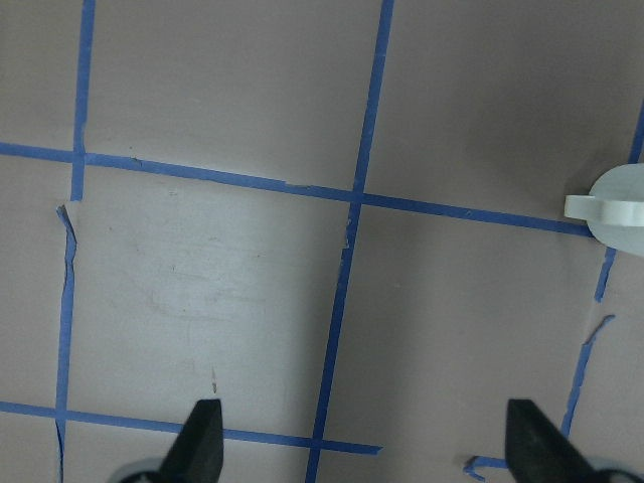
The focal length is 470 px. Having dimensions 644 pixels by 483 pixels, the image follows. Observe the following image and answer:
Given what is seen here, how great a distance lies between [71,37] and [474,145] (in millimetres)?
350

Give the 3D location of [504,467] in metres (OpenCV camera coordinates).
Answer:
(0.179, 0.223, 0.463)

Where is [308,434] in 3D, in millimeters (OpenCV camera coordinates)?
(-16, 183, 448)

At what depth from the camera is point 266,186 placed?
0.409 metres

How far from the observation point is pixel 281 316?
0.428m

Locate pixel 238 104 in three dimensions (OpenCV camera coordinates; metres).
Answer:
(-0.073, -0.118, 0.396)

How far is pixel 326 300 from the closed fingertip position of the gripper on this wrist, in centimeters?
26.8

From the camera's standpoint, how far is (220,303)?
1.391 ft

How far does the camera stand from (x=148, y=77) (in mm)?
390

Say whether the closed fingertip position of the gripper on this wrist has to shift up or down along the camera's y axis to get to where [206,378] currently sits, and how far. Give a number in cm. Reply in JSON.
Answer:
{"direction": "down", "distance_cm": 6.9}

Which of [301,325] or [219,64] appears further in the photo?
[301,325]

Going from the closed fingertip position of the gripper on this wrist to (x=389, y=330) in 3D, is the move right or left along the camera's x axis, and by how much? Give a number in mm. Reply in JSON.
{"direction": "right", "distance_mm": 48}

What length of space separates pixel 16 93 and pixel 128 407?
0.292 m

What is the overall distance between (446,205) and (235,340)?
227 millimetres

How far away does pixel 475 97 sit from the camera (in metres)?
0.403

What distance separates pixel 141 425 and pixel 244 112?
0.305 m

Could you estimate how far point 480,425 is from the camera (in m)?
0.454

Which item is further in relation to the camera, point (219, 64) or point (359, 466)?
point (359, 466)

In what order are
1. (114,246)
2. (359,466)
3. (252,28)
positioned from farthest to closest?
(359,466)
(114,246)
(252,28)

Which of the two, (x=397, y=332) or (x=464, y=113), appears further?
(x=397, y=332)

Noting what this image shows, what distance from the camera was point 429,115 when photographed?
404 millimetres

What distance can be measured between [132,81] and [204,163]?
0.089 metres

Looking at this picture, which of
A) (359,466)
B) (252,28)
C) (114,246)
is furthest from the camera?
(359,466)

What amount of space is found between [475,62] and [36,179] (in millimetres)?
389

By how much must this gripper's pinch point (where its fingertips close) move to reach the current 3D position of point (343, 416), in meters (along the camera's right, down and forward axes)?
(0.006, 0.108, 0.286)

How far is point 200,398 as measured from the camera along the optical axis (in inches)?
17.25

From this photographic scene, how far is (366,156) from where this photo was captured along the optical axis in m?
0.408
